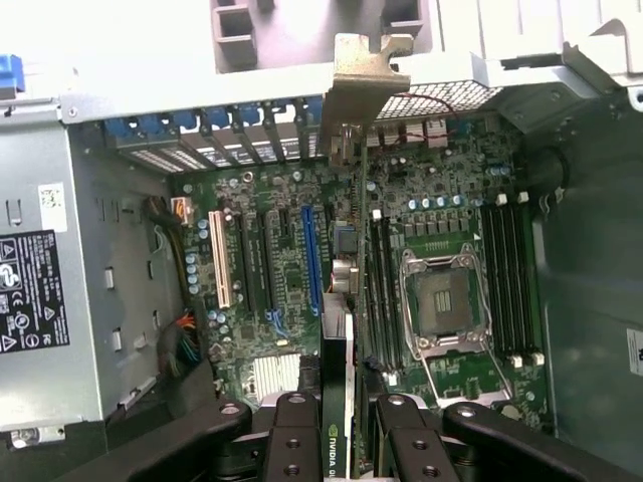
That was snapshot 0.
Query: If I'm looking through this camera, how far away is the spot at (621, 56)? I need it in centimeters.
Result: 21.9
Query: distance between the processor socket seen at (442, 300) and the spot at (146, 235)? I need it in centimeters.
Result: 26.0
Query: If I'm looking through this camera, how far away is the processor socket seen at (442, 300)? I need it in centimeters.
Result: 36.3
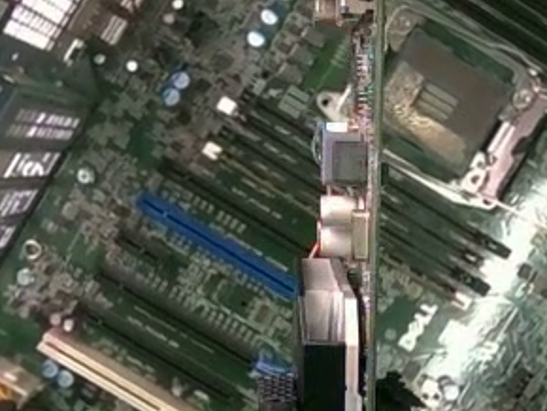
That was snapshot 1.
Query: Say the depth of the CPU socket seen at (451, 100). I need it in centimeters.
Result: 36.0
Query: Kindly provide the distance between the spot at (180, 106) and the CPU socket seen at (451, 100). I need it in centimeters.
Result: 13.3
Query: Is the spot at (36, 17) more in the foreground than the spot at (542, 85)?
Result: Yes.
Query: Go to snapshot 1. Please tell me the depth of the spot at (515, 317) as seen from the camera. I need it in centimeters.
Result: 36.8
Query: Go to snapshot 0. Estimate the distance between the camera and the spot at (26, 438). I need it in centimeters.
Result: 21.4
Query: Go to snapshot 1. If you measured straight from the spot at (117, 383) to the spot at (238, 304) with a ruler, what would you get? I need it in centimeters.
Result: 6.8
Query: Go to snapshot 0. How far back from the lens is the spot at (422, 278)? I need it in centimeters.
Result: 36.2
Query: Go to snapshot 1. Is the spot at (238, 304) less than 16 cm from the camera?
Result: No.
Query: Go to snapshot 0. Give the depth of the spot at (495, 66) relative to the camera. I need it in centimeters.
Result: 22.8
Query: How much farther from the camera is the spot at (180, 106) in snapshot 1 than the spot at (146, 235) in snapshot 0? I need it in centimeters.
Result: 6.2
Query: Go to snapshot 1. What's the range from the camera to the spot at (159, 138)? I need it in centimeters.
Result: 36.6
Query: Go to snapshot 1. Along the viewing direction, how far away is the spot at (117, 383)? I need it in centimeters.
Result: 36.2
